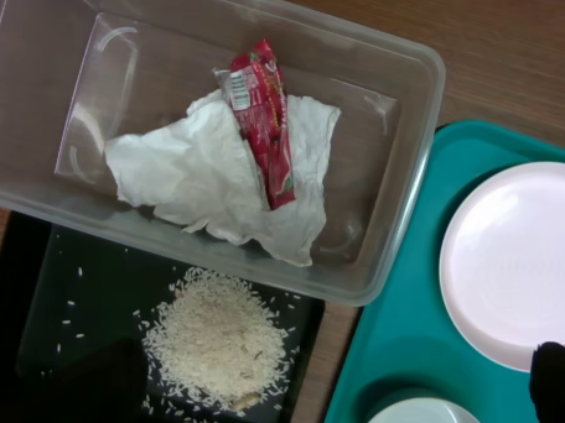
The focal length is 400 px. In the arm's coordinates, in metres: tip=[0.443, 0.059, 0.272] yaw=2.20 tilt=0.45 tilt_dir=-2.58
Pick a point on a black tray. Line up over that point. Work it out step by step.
Black tray: at (120, 282)
Spot straight below the gripper: (330, 249)
Gap right in the image ≈ -0.192 m
Gap up in the image ≈ -0.032 m
Image right, in the arm's axes = (cos(yaw), sin(yaw)) = (cos(2.20), sin(2.20)) = (-0.589, 0.808)
Image up, in the arm's axes = (-sin(yaw), cos(yaw)) = (-0.808, -0.589)
Move = gap right × image right + gap up × image up = -0.192 × (-0.589, 0.808) + (-0.032) × (-0.808, -0.589) = (0.139, -0.136) m
Goal = tip + move = (0.443, 0.059) + (0.139, -0.136) = (0.582, -0.077) m
Length of the move = √(0.139² + (-0.136)²) = 0.194 m
Lined up before moving (within 0.02 m)? 0.194 ≥ 0.02, so no
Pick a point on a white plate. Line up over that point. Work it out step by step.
White plate: at (544, 259)
Spot straight below the gripper: (330, 249)
Gap right in the image ≈ 0.199 m
Gap up in the image ≈ -0.007 m
Image right, in the arm's axes = (cos(yaw), sin(yaw)) = (cos(2.20), sin(2.20)) = (-0.589, 0.808)
Image up, in the arm's axes = (-sin(yaw), cos(yaw)) = (-0.808, -0.589)
Move = gap right × image right + gap up × image up = 0.199 × (-0.589, 0.808) + (-0.007) × (-0.808, -0.589) = (-0.112, 0.165) m
Goal = tip + move = (0.443, 0.059) + (-0.112, 0.165) = (0.331, 0.224) m
Length of the move = √((-0.112)² + 0.165²) = 0.199 m
Lined up before moving (within 0.02 m)? 0.199 ≥ 0.02, so no
